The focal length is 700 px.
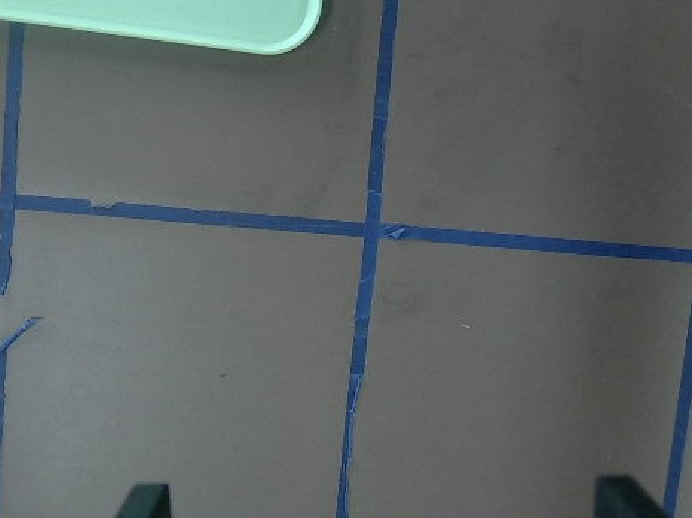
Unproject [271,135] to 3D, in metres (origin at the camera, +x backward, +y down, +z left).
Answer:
(-0.460, -0.082, 0.049)

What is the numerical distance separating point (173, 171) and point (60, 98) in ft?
0.28

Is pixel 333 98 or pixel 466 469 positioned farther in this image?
pixel 466 469

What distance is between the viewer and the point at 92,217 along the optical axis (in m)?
0.46

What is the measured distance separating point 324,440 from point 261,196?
17.5cm

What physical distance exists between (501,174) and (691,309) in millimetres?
167

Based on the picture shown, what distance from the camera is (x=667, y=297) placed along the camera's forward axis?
0.49 metres

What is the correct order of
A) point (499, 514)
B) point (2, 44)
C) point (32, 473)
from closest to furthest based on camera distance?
point (2, 44) → point (32, 473) → point (499, 514)

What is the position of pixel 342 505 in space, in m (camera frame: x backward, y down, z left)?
(-0.493, 0.173, 0.003)

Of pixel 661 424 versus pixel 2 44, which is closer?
pixel 2 44

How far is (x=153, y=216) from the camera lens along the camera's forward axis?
46.0cm

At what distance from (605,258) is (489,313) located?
0.295 ft

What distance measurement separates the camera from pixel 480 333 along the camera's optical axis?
0.49 metres

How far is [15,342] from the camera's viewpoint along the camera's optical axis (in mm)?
462

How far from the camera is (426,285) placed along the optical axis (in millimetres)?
480

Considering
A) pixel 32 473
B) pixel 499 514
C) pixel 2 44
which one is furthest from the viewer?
pixel 499 514

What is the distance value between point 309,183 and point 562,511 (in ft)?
0.97

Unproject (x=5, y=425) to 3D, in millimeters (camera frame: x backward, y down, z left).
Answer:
(-467, 114, 232)

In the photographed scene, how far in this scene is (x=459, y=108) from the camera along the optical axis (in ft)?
1.53

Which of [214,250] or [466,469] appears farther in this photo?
[466,469]

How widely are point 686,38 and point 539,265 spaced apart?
18.3 cm

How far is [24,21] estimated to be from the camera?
435 mm

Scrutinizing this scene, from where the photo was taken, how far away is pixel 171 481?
48.1cm
